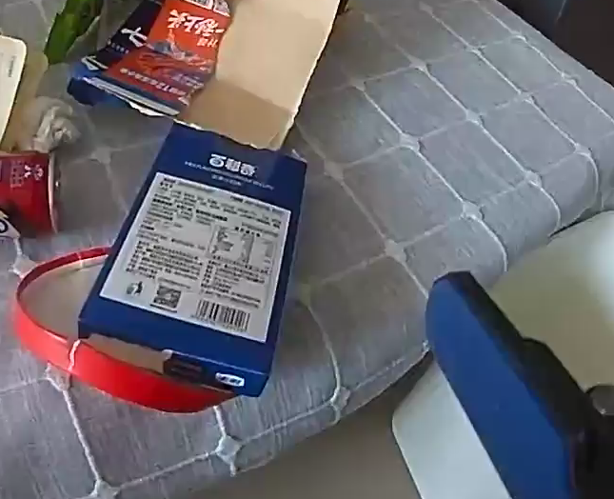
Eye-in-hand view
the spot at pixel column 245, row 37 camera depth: 39.9 centimetres
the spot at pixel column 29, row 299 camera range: 27.6 centimetres
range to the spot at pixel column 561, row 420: 7.8 centimetres
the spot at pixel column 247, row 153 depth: 35.3 centimetres
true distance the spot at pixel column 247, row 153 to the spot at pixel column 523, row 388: 28.7 centimetres
